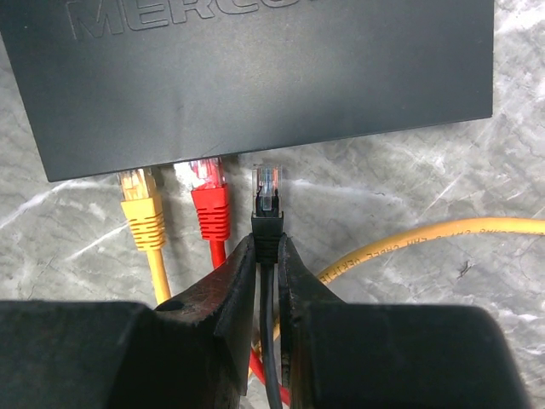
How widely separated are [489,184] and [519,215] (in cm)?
2.1

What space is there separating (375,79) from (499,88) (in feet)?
0.202

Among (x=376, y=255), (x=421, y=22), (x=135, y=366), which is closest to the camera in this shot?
(x=135, y=366)

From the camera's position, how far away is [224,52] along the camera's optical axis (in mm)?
109

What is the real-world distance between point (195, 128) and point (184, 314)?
0.069m

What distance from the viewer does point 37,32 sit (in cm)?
10.7

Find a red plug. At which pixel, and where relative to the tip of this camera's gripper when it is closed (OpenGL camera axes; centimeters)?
(209, 200), offset (-2.2, 1.9, 1.8)

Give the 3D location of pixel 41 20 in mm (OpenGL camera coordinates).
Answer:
(-76, 58, -107)

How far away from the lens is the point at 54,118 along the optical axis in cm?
11.5

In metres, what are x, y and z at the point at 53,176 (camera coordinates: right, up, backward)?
(-0.082, 0.009, -0.121)

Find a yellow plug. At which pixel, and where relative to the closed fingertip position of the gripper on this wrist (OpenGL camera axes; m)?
(140,209), offset (-0.049, 0.016, 0.018)

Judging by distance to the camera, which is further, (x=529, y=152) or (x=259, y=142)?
(x=529, y=152)

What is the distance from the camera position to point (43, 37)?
0.354 ft

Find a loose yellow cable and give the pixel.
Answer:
(426, 239)

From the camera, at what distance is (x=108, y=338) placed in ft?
0.105

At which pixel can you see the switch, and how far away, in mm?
[255,77], 111 mm

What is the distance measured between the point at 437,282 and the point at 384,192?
0.052 metres

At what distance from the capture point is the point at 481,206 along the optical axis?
146 millimetres

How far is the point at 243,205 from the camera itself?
149mm

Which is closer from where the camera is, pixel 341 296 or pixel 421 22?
pixel 421 22

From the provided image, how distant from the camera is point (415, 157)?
0.463 feet
